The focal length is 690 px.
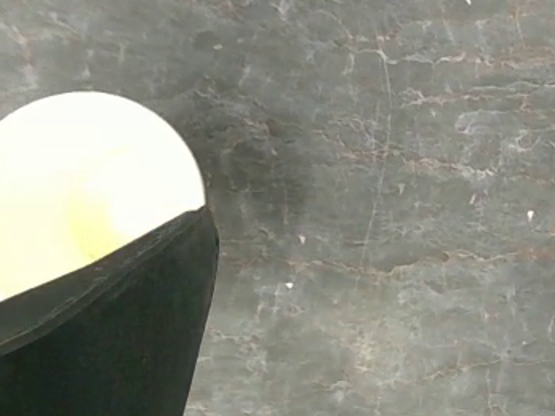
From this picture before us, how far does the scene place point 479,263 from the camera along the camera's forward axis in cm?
36.1

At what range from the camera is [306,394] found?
0.364 meters

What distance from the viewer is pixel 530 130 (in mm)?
360

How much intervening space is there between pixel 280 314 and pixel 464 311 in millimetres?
96

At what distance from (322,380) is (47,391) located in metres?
0.286

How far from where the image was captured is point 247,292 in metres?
0.366

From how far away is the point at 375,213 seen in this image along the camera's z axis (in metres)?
0.363

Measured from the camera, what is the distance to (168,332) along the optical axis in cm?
12.9

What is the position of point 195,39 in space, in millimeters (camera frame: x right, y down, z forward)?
(-41, -88, 368)

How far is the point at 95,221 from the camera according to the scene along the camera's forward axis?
0.365 metres

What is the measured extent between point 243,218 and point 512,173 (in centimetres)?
14.5

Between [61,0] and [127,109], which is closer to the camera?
[127,109]

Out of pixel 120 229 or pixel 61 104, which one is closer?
pixel 61 104

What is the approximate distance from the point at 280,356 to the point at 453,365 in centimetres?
9.0

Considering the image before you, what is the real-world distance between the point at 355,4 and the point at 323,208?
0.111 m

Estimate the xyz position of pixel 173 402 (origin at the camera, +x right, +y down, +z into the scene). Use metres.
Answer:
(-0.017, 0.034, 0.132)

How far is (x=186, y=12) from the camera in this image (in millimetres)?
368

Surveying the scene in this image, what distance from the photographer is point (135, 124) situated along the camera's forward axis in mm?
279

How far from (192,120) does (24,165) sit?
0.091m

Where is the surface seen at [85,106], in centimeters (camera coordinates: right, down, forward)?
(-7.1, -4.0, 28.1)

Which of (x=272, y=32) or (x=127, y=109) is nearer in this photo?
(x=127, y=109)
